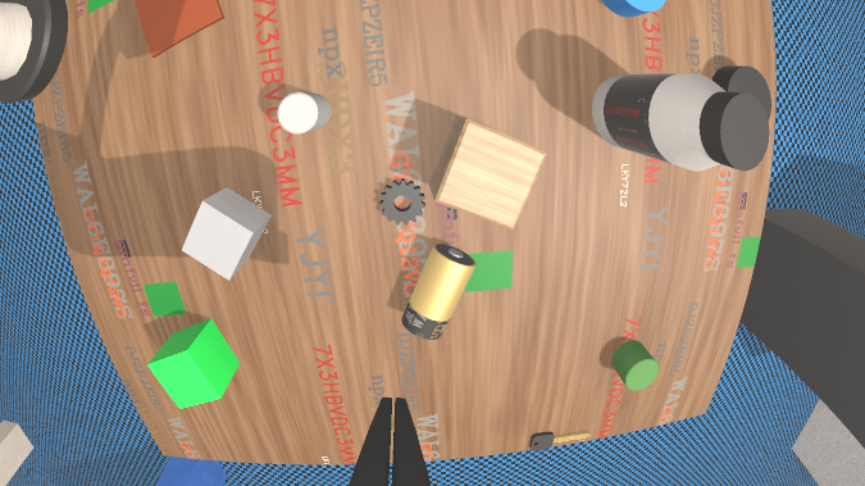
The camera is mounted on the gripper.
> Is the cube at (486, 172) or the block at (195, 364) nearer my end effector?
Go with the cube.
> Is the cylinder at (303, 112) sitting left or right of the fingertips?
Left, as far as I can tell.
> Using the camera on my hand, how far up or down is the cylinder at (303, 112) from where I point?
It's 10.3 cm up.
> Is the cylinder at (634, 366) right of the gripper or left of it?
Should be right.
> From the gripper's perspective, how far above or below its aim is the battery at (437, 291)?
Approximately 0.9 cm up.
